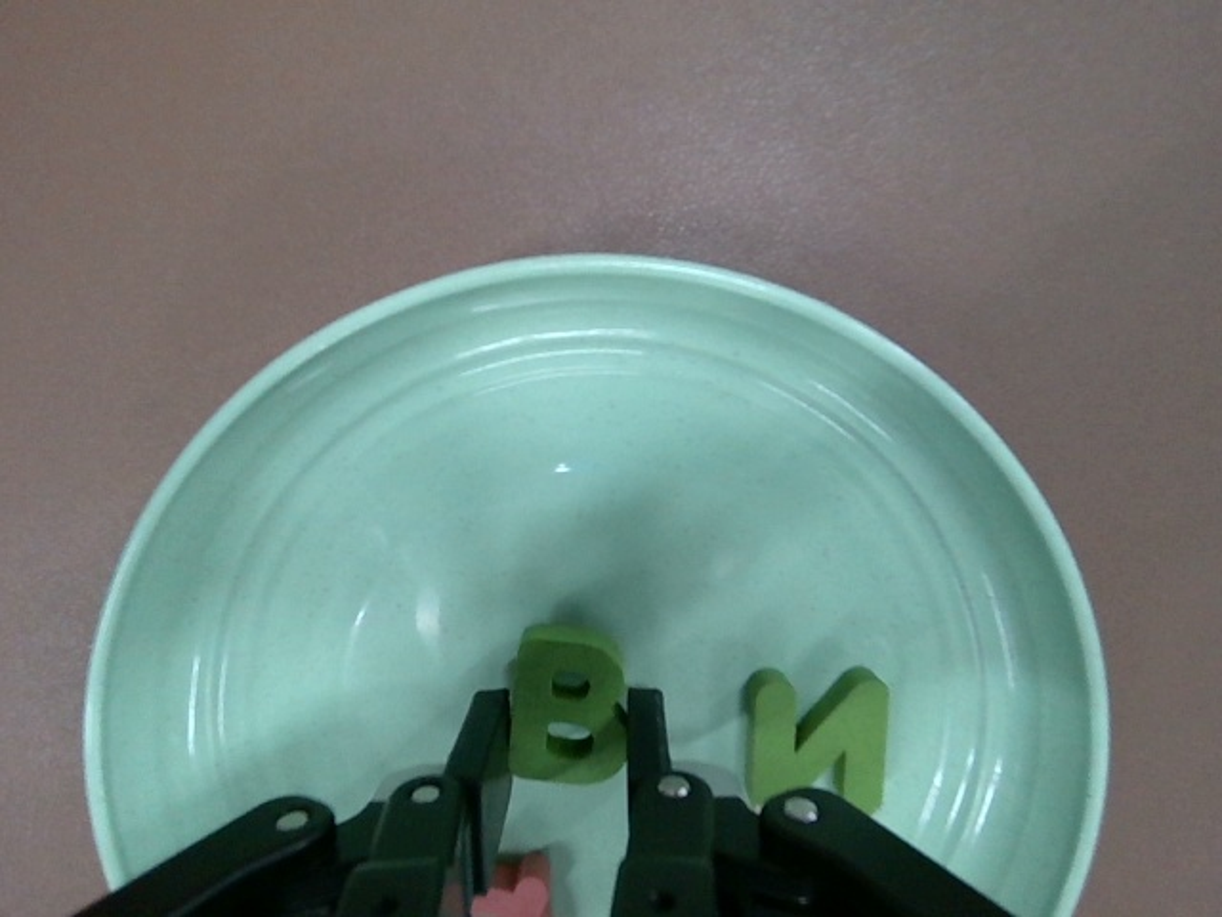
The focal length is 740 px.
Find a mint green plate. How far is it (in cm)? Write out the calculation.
Position in the image: (673, 457)
Edge pixels: (122, 560), (1084, 594)
Apparent size = √((1084 - 122)² + (594 - 560)²) = 963 px
True size ≈ 18.7 cm
Depth = focal length × true size / apparent size = 740 × 18.7 / 963 = 14.4 cm
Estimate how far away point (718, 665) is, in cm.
16.3
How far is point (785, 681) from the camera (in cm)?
16.0
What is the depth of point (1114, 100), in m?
0.148
